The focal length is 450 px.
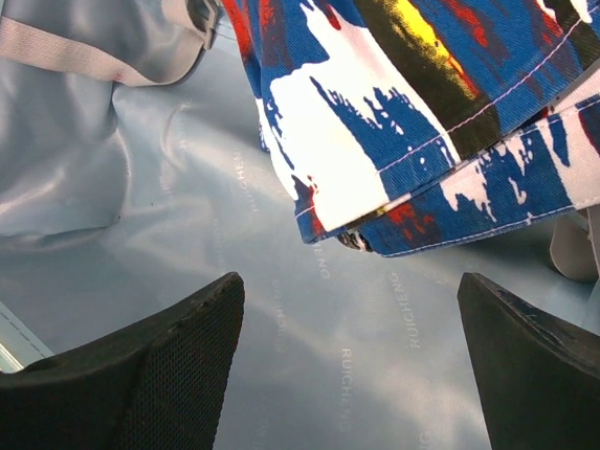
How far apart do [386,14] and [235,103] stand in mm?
140

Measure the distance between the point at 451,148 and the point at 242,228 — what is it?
0.162 metres

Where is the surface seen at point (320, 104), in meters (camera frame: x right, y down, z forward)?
(0.010, -0.056, 0.211)

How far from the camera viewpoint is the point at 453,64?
183mm

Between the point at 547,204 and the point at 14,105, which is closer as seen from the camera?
the point at 547,204

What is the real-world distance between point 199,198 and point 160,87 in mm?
84

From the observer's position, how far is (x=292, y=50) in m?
0.216

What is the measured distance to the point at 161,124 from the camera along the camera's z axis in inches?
12.84

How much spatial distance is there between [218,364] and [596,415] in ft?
0.304

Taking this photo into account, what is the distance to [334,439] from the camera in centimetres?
24.7

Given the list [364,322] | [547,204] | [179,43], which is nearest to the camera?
[547,204]

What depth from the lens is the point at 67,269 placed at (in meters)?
0.338

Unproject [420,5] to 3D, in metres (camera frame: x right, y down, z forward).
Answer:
(0.052, -0.095, 0.190)

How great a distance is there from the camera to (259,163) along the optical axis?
0.933 ft

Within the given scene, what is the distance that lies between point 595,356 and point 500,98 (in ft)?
0.412

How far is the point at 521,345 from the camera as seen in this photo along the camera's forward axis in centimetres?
9.2

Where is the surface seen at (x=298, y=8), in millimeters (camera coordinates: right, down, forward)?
(0, -102, 215)

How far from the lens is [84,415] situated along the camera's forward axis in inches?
2.63

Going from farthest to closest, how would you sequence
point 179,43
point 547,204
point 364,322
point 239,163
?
point 179,43 → point 239,163 → point 364,322 → point 547,204

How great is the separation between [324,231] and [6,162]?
238mm

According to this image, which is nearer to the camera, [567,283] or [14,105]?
[567,283]

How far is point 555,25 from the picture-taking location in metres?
0.157

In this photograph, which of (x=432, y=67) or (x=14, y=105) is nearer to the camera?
(x=432, y=67)
